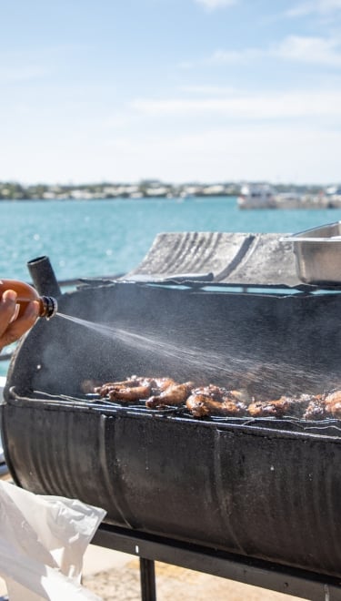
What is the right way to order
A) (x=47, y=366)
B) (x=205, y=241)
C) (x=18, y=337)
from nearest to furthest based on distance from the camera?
(x=18, y=337)
(x=47, y=366)
(x=205, y=241)

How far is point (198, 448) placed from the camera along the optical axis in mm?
2572

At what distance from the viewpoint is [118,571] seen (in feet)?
12.5

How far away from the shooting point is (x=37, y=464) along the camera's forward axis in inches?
122

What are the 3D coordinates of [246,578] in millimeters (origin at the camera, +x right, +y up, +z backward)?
(263, -958, -2580)

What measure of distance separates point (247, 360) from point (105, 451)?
89 cm

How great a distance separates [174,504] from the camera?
8.89ft

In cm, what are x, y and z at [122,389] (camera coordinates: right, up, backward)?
(-20, -37, -310)

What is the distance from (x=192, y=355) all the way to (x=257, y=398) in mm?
411

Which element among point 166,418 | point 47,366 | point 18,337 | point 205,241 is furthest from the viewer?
point 205,241

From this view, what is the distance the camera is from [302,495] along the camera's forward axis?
2.37 metres

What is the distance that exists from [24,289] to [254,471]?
3.11 ft

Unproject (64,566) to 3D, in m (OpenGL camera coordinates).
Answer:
(-0.38, -0.94, -2.64)

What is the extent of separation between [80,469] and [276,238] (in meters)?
1.83

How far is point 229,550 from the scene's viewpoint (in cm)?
266

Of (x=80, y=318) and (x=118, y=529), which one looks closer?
(x=118, y=529)

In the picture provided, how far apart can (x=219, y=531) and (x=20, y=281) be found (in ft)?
3.68

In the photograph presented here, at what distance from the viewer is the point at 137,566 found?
12.7 ft

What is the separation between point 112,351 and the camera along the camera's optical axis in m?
3.57

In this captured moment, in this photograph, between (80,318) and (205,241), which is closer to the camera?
(80,318)

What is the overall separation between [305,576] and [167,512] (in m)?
0.55

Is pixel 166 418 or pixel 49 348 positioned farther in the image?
pixel 49 348

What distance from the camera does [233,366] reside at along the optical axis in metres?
3.41
